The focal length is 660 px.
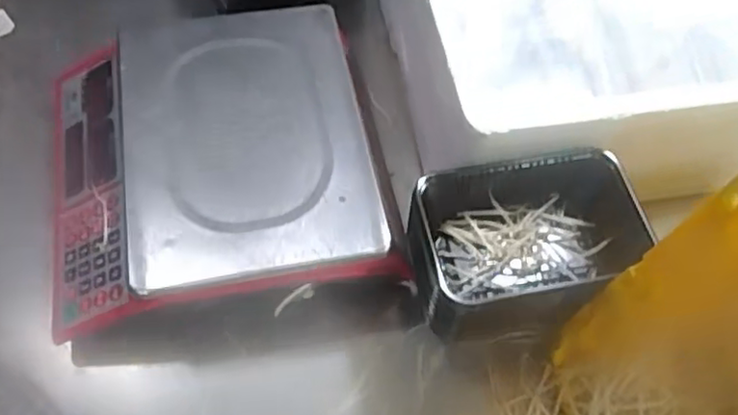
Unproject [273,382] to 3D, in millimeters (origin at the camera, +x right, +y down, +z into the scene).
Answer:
(-91, 165, 618)

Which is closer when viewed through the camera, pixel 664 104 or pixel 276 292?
pixel 664 104

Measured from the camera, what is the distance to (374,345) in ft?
2.111

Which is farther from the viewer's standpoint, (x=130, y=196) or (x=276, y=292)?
(x=276, y=292)

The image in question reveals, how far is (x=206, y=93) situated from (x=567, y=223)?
0.358 meters

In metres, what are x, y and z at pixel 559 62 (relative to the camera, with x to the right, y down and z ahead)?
(0.233, -0.178, 0.803)

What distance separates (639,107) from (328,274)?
0.301m

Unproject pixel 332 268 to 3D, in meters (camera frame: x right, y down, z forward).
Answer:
(-0.032, 0.053, 0.569)

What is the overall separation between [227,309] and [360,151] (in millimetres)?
207

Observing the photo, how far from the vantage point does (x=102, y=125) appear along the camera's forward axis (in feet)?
2.208

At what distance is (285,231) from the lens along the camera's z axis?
0.562 meters

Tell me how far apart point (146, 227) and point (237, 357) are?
157mm

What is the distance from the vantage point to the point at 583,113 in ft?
1.823

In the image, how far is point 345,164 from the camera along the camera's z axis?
0.585m

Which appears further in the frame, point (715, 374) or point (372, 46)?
point (372, 46)

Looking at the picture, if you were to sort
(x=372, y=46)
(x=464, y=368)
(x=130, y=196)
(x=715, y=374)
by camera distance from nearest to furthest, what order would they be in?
(x=715, y=374), (x=130, y=196), (x=464, y=368), (x=372, y=46)

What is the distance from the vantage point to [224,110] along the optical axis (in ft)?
2.016

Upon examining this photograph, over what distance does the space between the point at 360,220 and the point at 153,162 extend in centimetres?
19.7

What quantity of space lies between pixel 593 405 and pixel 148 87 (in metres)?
0.498

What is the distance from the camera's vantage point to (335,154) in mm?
588

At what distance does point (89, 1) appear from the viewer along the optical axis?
0.854 meters

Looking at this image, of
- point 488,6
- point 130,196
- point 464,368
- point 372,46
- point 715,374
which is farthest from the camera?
point 372,46

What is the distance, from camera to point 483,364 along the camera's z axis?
637 mm
